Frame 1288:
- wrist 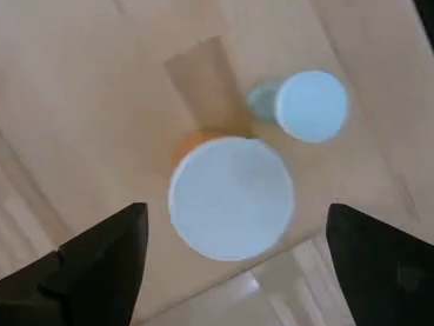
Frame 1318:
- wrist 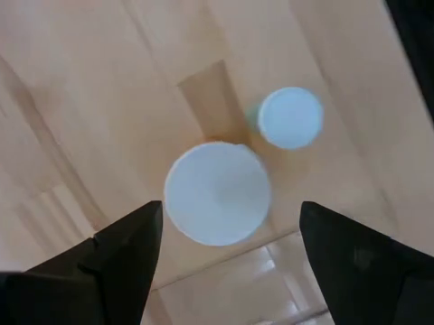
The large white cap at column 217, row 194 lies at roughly 5 inches from the camera.
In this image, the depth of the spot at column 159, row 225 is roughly 4 inches.
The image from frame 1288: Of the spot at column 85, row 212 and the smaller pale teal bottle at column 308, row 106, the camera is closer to the smaller pale teal bottle at column 308, row 106.
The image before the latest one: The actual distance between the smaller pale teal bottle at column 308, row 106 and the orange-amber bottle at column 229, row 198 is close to 2 inches.
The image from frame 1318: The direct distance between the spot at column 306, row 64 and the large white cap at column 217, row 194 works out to 4 inches.
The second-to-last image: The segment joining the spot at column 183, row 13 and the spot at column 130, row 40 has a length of 1 inch.
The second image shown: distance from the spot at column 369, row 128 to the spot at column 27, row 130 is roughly 8 inches
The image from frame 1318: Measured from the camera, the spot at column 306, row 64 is 7 inches away.
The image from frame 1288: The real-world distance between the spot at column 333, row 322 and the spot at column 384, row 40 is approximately 6 inches.
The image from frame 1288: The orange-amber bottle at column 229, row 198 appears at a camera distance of 5 inches.
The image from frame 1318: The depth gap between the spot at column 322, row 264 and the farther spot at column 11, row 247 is 4 inches.
